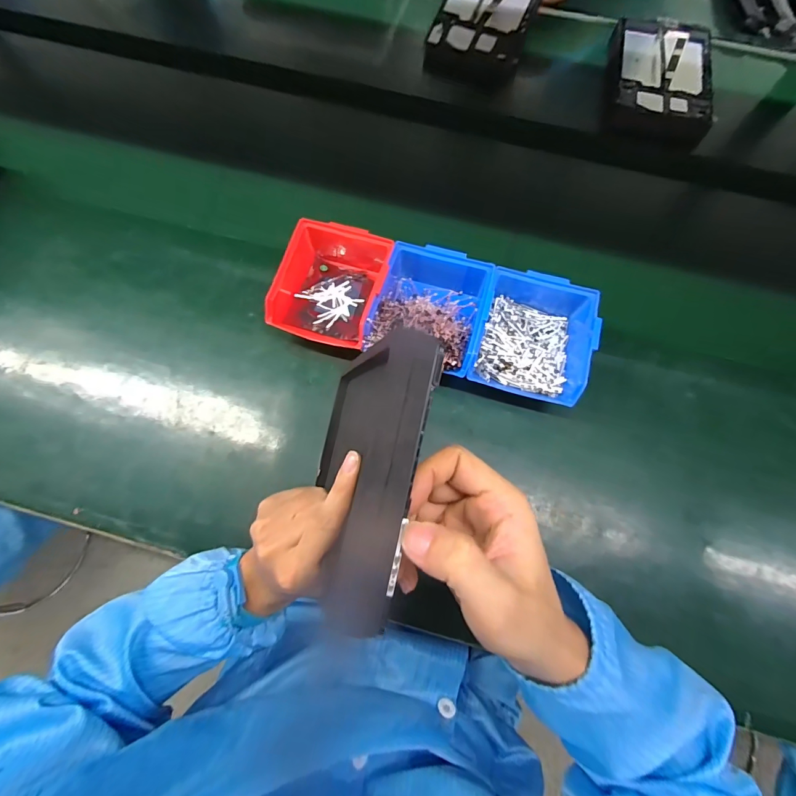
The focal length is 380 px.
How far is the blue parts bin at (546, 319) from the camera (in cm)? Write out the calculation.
Edges: (556, 277), (523, 396)
True span ≈ 14.5 cm
Span in pixels = sqrt((556 - 523)^2 + (396 - 277)^2) = 123 px
Depth = focal length * true span / span in pixels = 380 * 14.5 / 123 = 44.8 cm
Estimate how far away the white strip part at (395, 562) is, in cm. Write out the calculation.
Edges: (406, 517), (389, 597)
True span ≈ 4.1 cm
Span in pixels = sqrt((406 - 389)^2 + (597 - 517)^2) = 82 px
Depth = focal length * true span / span in pixels = 380 * 4.1 / 82 = 19.0 cm
